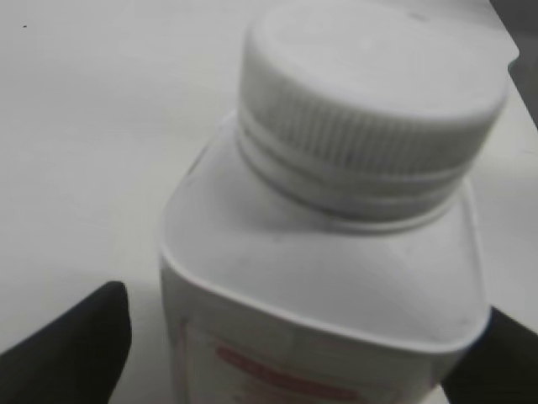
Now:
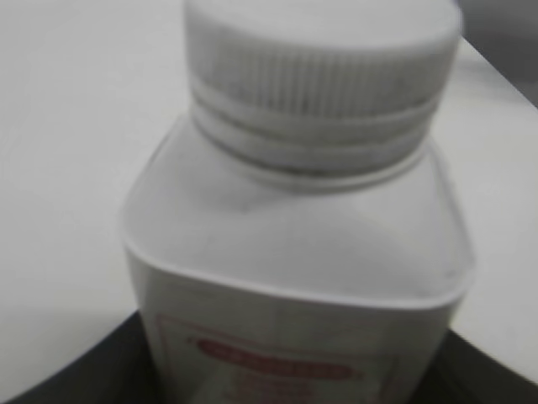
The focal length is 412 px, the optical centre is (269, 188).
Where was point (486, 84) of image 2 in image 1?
[474, 12]
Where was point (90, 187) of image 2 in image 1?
[165, 25]
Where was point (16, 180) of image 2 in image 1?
[121, 14]
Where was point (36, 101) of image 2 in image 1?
out of view
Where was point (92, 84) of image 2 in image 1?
out of view
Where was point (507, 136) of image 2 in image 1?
[468, 43]
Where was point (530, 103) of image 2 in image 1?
[502, 28]
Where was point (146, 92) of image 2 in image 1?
out of view
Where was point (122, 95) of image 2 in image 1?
out of view
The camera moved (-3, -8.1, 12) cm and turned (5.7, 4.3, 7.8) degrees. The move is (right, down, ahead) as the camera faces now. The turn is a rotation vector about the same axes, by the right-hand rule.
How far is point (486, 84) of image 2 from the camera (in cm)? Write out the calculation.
In image 1: (474, 12)
Lens distortion: small
Without the rotation = (474, 12) rotated by (-5.7, -4.3, -7.8) degrees = (409, 41)
Shift in x = 409 - 486 = -77 px
Pixels from centre = 409 - 269 = 140 px
Depth = (focal length * move right - pixels from centre * move ahead) / shift = (412 * (-3) - 140 * 12) / (-77) = (-1236 - 1680) / (-77) = -2916 / (-77) = 37.9 cm
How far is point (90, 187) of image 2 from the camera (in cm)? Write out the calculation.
In image 1: (165, 25)
Lens distortion: small
Without the rotation = (165, 25) rotated by (-5.7, -4.3, -7.8) degrees = (117, 85)
Shift in y = 85 - 187 = -102 px
Pixels from centre = 85 - 188 = -103 px
Depth = (focal length * move down - pixels from centre * move ahead) / shift = (412 * (-8.1) - (-103) * 12) / (-102) = (-3337.2 - (-1236)) / (-102) = -2101.2 / (-102) = 20.6 cm
